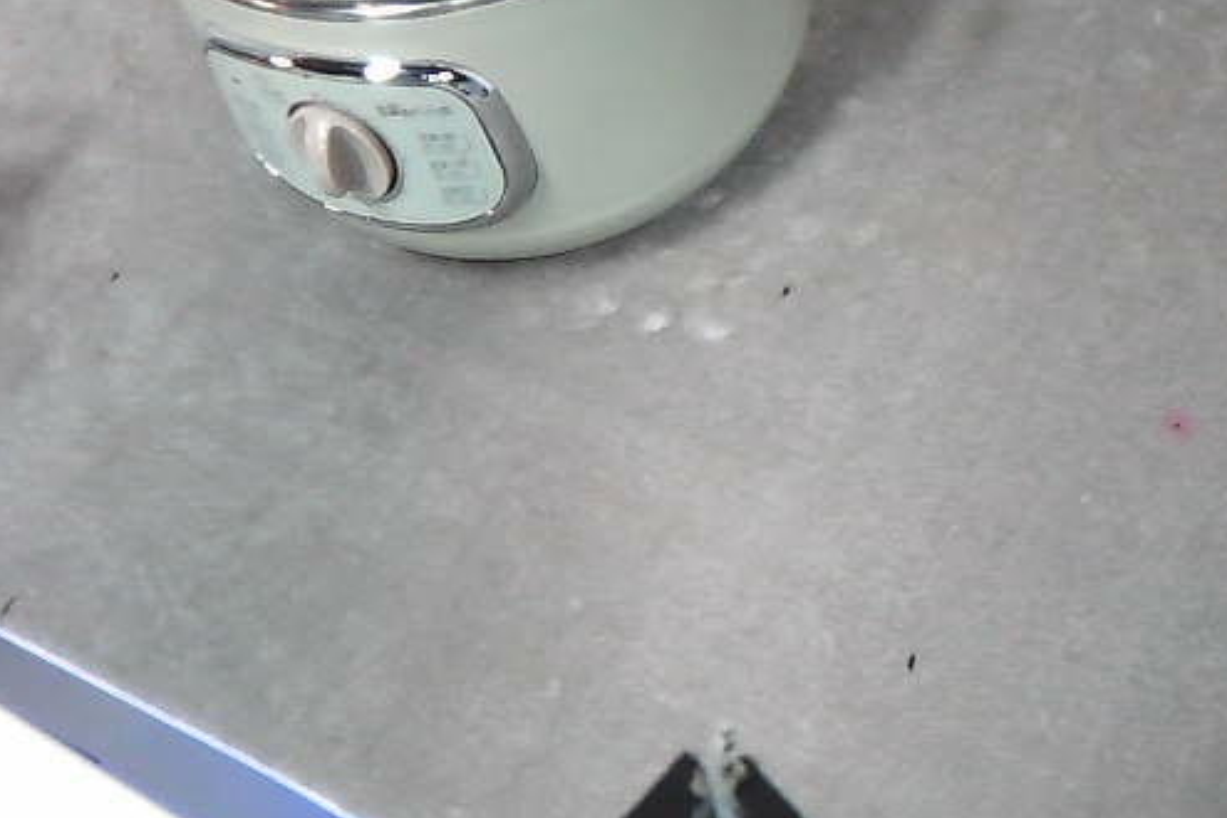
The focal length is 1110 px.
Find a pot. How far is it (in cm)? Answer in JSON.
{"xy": [583, 120], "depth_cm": 39.5}
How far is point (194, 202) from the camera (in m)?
0.504
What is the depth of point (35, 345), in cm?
48.1
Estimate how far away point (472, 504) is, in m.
0.426
